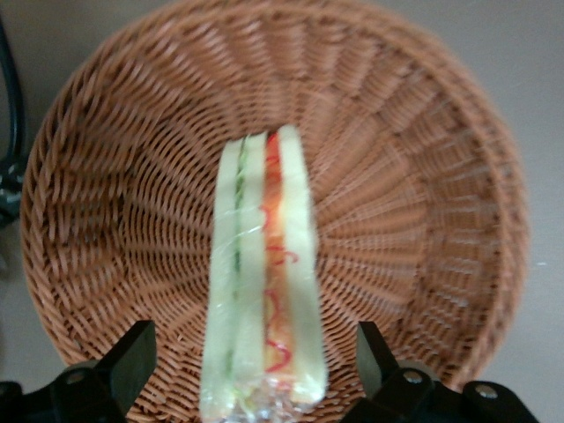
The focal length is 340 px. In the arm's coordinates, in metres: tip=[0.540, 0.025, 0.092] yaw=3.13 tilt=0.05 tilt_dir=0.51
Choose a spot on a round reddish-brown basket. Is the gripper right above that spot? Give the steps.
Round reddish-brown basket: at (416, 180)
Where the gripper would land: (259, 325)
Gap right in the image ≈ 0.096 m
Gap up in the image ≈ 0.062 m
Image right, in the arm's axes = (cos(yaw), sin(yaw)) = (cos(3.13), sin(3.13)) = (-1.000, 0.012)
Image up, in the arm's axes = (-sin(yaw), cos(yaw)) = (-0.012, -1.000)
Move = gap right · image right + gap up · image up = 0.096 · (-1.000, 0.012) + 0.062 · (-0.012, -1.000) = (-0.097, -0.061) m
New position = tip + move = (0.540, 0.025) + (-0.097, -0.061) = (0.443, -0.036) m
Length of the move = √((-0.097)² + (-0.061)²) = 0.115 m
Lined up (within 0.02 m)? 0.115 ≥ 0.02, so no
